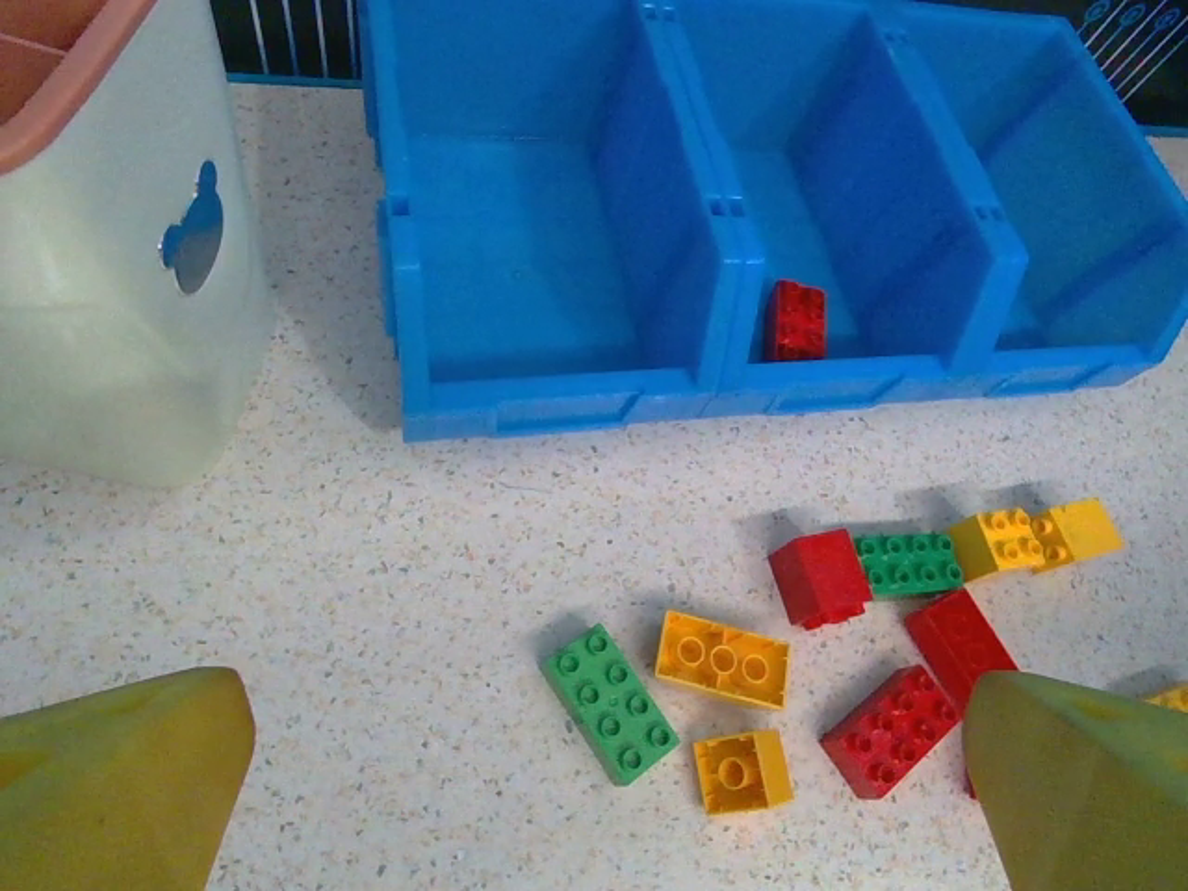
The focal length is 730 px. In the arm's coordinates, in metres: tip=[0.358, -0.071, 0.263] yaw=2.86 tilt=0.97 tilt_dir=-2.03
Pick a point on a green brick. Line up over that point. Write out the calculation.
Green brick: pixel (596, 685)
Spot straight below the gripper: (460, 784)
Gap right in the picture ≈ 0.055 m
Gap up in the picture ≈ 0.041 m
Picture right, in the arm's axes = (cos(yaw), sin(yaw)) = (cos(2.86), sin(2.86)) = (-0.961, 0.278)
Picture up, in the arm's axes = (-sin(yaw), cos(yaw)) = (-0.278, -0.961)
Move = gap right · picture right + gap up · picture up = 0.055 · (-0.961, 0.278) + 0.041 · (-0.278, -0.961) = (-0.064, -0.024) m
Goal = tip + move = (0.358, -0.071) + (-0.064, -0.024) = (0.294, -0.095) m
Distance to move = √((-0.064)² + (-0.024)²) = 0.068 m
Already lined up (within 0.02 m)? 0.068 ≥ 0.02, so no
